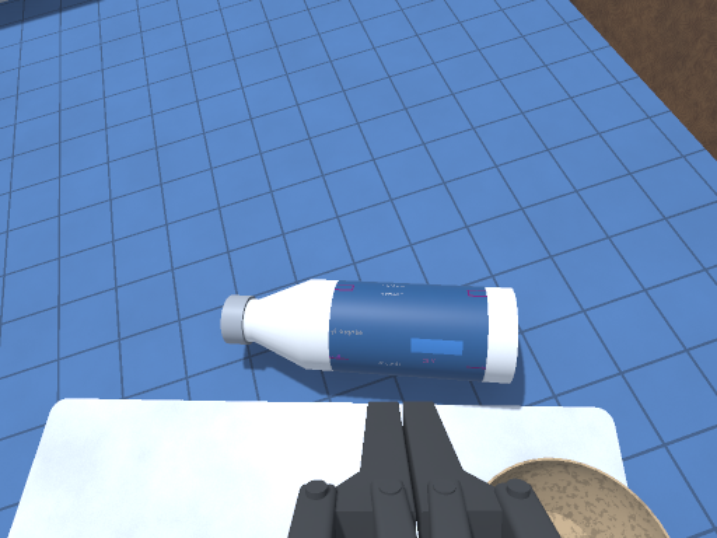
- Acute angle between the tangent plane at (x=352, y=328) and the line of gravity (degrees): 66
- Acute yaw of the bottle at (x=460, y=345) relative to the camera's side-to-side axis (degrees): 6
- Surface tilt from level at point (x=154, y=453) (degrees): 0
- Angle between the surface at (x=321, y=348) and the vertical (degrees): 39
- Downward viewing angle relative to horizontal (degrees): 61
